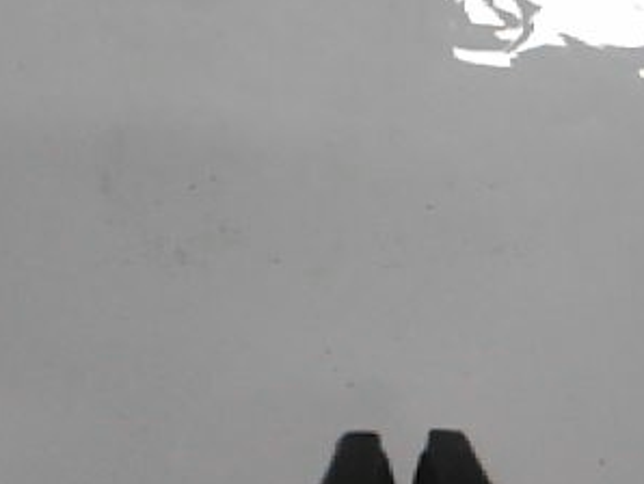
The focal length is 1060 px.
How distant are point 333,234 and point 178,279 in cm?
2.6

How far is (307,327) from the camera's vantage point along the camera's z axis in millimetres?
167

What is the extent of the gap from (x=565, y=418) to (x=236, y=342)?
5.2cm

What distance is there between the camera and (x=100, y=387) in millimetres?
169

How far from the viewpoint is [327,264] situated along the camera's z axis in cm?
17.0

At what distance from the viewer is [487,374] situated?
0.167m

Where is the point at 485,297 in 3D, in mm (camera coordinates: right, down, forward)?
(26, 9, 169)

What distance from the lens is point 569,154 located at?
0.171 meters

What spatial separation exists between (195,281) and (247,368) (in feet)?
0.055

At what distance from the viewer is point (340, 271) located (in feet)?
0.558

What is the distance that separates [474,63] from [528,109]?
0.038 feet

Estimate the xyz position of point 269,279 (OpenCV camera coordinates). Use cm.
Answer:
(-0.8, 0.6, 17.0)

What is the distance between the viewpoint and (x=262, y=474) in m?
0.161

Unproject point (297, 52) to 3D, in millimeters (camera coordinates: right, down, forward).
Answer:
(-4, -31, 172)

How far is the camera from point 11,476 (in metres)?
0.165

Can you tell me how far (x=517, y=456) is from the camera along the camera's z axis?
0.539 ft

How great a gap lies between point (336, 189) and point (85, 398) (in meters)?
0.050

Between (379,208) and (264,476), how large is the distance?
1.77 inches
